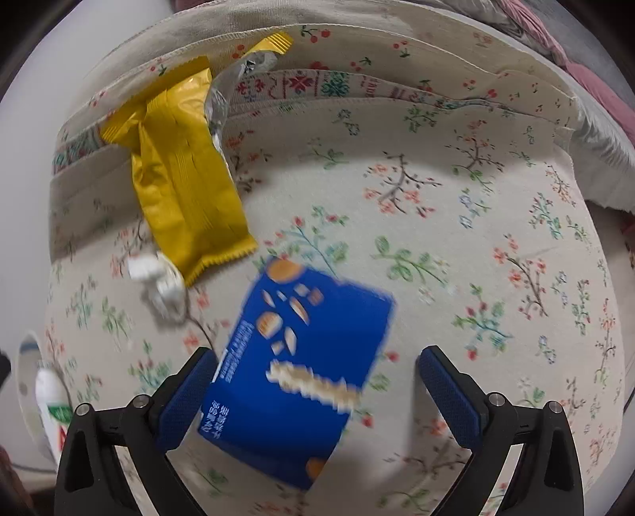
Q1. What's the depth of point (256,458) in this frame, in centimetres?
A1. 10.1cm from the camera.

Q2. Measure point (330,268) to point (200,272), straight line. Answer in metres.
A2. Straight line: 0.076m.

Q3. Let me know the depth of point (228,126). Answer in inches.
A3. Maybe 5.1in.

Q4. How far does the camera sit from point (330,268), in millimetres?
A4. Approximately 133mm.

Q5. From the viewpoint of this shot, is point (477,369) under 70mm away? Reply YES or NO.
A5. NO

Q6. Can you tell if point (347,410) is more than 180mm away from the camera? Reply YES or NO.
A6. NO

